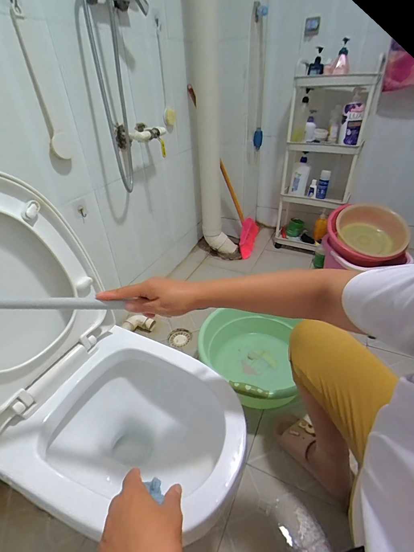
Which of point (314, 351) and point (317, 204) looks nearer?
point (314, 351)

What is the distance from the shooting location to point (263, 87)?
134.6 centimetres

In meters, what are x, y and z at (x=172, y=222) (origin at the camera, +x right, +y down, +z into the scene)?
(-0.183, -0.280, 1.474)

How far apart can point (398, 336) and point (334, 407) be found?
1.091 feet

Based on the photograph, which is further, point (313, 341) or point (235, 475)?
point (313, 341)

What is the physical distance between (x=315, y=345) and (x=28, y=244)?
60.6 centimetres

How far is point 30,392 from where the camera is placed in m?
0.540

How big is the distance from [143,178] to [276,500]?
1167 millimetres

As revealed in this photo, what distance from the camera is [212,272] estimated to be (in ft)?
4.940

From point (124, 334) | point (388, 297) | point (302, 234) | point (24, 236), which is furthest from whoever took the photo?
point (302, 234)

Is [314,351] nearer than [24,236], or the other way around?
[24,236]

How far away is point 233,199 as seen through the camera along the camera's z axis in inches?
65.36

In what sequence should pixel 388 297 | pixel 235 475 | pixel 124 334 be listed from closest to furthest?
pixel 388 297
pixel 235 475
pixel 124 334

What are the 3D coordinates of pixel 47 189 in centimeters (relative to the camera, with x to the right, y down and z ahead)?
(-47.9, -26.1, 84.1)

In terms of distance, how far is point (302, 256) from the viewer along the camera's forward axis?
162.3 cm

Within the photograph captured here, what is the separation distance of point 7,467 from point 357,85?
182.1cm

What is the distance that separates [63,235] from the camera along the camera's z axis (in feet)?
1.856

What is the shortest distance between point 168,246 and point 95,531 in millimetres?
1196

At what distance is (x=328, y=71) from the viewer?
1.293m

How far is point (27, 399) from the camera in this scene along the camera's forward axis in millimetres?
522

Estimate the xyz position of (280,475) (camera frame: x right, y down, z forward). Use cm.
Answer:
(19.8, 54.0, 75.5)

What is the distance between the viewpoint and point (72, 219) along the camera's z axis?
94.1 cm

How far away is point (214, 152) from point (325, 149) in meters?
0.553
